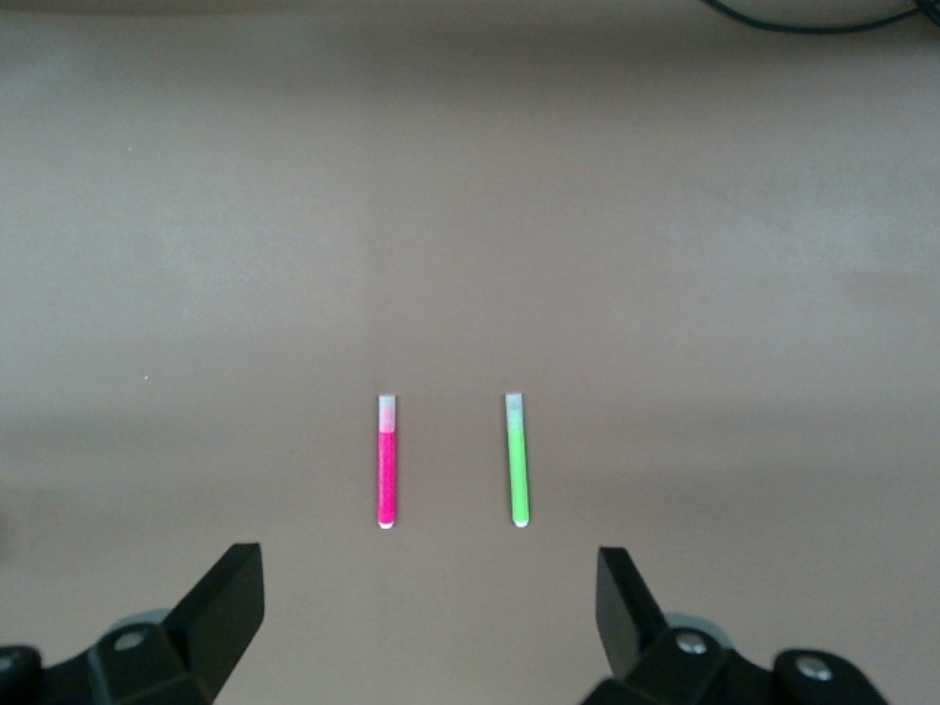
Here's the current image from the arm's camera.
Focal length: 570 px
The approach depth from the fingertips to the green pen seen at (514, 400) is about 39.2 centimeters.
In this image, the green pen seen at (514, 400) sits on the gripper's right.
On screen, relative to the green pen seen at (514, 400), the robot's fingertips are lower.
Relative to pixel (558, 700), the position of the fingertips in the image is higher.
